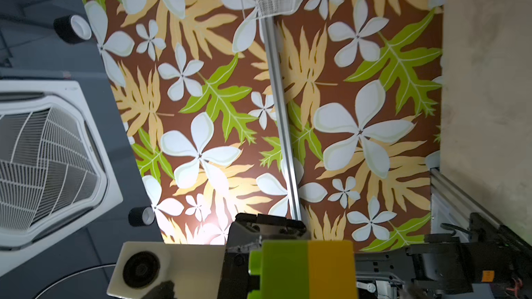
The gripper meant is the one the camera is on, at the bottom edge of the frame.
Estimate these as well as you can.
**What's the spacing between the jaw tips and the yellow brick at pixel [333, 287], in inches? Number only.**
0.8

